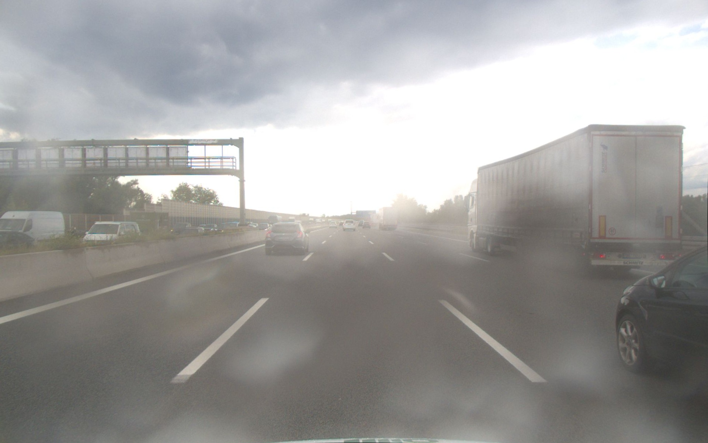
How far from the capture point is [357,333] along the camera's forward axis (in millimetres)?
8137

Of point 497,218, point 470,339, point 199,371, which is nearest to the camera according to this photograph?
point 199,371

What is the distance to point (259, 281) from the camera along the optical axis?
1495cm

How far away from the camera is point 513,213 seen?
23.5 metres

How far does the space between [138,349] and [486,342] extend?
4292mm

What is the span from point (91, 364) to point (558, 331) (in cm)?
602

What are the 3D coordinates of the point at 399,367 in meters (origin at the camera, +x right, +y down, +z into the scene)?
(0.42, 1.49, 6.20)

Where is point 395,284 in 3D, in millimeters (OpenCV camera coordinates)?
(869, 1541, 14471)

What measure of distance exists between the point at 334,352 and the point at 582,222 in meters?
11.6

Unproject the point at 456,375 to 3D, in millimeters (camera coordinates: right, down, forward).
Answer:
(959, 1485, 5907)

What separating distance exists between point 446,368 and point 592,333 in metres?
3.03

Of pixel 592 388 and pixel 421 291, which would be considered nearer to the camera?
pixel 592 388

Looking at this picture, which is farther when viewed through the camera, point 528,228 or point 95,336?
point 528,228

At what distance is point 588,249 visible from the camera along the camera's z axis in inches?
631

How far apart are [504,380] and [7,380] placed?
15.8ft

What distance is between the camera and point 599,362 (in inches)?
257

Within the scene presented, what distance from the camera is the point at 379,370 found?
6195mm

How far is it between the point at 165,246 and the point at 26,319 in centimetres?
1245

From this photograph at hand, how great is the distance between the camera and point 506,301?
11616mm

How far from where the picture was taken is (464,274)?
17.1 m

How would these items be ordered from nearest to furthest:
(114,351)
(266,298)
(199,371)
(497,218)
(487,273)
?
1. (199,371)
2. (114,351)
3. (266,298)
4. (487,273)
5. (497,218)

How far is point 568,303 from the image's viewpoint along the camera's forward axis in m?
11.4

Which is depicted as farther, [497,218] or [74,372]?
[497,218]
